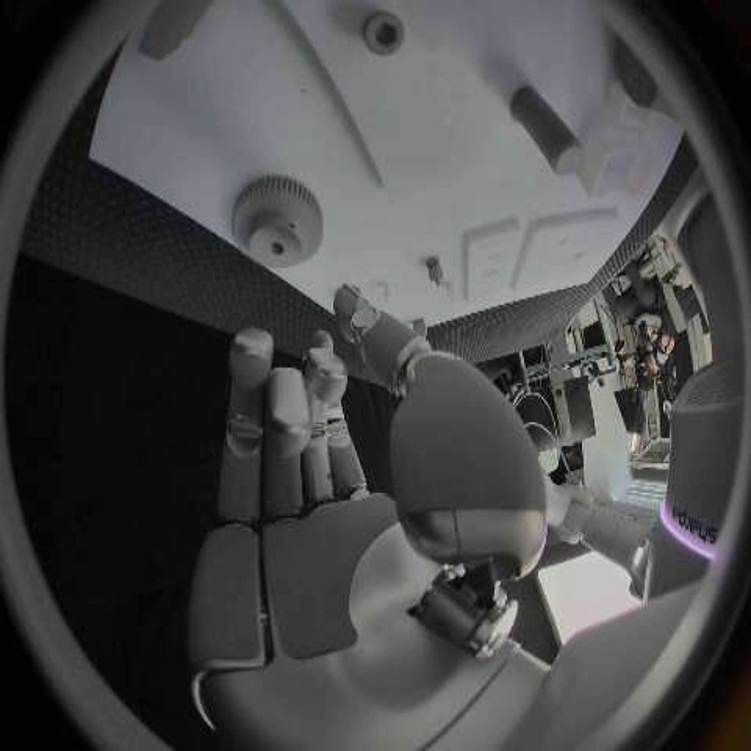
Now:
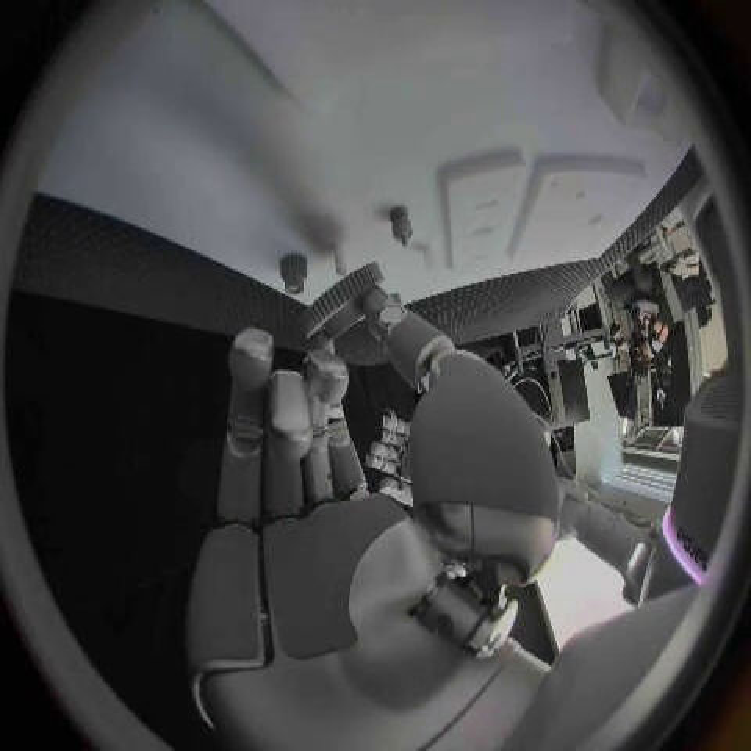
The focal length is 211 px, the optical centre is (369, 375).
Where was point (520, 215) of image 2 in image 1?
[518, 260]
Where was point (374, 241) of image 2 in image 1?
[415, 281]
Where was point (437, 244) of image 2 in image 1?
[457, 283]
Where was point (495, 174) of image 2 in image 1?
[500, 237]
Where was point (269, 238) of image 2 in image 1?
[339, 274]
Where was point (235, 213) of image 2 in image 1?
[320, 253]
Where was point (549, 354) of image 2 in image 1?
[555, 373]
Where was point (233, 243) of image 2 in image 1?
[311, 274]
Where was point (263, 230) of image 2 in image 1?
[336, 268]
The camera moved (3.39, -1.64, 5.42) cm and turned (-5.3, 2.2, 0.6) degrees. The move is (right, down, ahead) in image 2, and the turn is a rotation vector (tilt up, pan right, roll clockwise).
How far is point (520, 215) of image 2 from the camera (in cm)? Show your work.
Match in image 1: (518, 260)
Lens distortion: too large to triangulate
Depth by eye ≈ 12.1 cm
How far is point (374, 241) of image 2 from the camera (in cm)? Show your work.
Match in image 1: (415, 281)
Lens distortion: too large to triangulate
Depth by eye ≈ 15.4 cm
